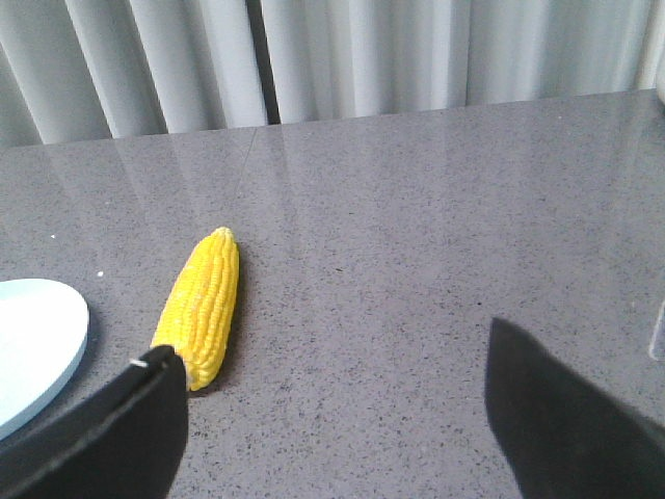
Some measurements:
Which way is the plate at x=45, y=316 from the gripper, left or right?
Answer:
Left
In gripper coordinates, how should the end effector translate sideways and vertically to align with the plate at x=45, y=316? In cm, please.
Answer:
Left by 24.8 cm, down by 14.7 cm
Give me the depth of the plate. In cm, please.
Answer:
44.0 cm
